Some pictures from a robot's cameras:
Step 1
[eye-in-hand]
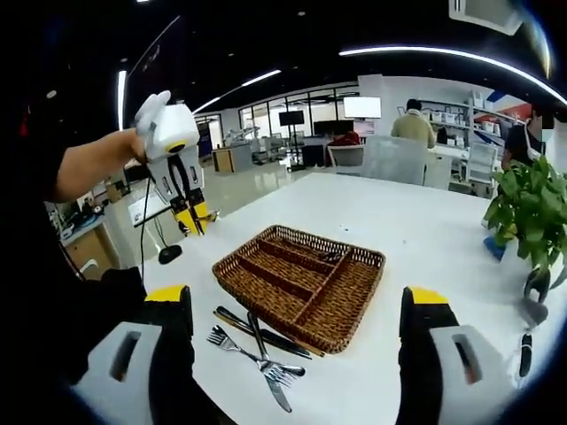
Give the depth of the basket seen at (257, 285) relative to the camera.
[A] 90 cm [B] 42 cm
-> B
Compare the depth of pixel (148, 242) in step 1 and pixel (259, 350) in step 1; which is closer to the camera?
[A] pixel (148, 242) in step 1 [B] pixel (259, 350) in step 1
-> B
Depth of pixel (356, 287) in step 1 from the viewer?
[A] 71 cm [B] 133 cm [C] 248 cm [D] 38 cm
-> D
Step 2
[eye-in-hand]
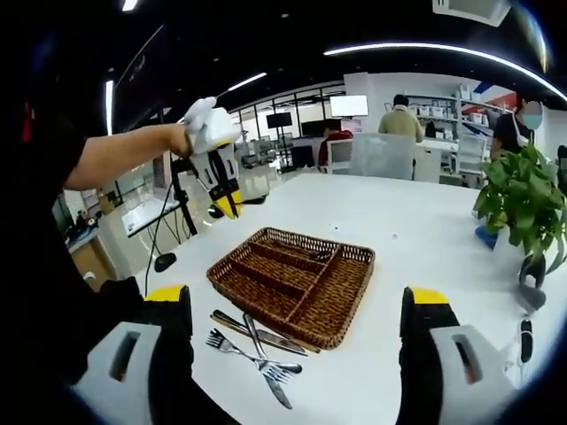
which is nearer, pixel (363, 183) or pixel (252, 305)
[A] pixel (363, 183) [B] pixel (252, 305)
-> B
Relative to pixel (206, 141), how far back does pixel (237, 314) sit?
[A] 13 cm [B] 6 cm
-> A
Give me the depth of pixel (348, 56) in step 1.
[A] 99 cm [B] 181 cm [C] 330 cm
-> C
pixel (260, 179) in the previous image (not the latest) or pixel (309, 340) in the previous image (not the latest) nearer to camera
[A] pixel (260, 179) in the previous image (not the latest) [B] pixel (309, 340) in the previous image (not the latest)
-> B
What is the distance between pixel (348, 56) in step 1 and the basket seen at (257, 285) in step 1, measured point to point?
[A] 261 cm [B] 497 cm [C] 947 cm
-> B
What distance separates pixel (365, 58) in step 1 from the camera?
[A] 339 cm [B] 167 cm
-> A
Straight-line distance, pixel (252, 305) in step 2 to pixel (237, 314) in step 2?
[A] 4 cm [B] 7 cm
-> B
